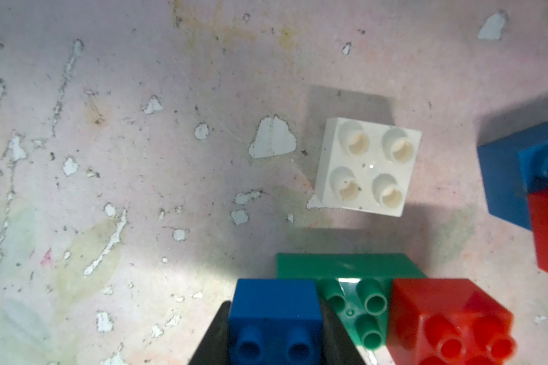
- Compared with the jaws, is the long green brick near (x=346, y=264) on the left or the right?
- I'm going with right.
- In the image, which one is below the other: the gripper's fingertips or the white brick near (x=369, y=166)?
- In the image, the gripper's fingertips are below the white brick near (x=369, y=166).
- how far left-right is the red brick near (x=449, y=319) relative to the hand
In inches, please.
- Roughly 2.2 in right.
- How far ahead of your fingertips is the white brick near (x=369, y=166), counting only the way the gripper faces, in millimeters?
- The white brick near (x=369, y=166): 13 mm.
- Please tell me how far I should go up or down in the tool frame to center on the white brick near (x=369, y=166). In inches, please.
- The gripper should go 2.0 in up.
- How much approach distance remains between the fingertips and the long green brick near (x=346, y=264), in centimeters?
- It's 0.9 cm.
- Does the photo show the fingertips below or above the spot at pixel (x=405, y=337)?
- The fingertips appear above the spot at pixel (x=405, y=337) in the photo.
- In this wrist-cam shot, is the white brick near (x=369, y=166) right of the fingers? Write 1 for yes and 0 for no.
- 1
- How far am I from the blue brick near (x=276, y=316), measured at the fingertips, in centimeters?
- 2.3 cm away.
